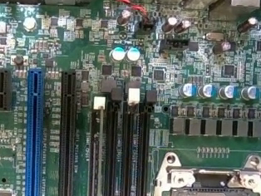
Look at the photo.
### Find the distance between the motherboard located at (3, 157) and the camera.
Estimated at 19.6 centimetres.

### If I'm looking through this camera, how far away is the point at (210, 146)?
Approximately 22.2 centimetres.

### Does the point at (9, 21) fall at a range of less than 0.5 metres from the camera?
Yes.

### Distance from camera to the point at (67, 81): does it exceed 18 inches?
No.

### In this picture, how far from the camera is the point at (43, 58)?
I'd estimate 20.5 centimetres.

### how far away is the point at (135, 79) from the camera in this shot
The camera is 21.6 centimetres from the point at (135, 79).

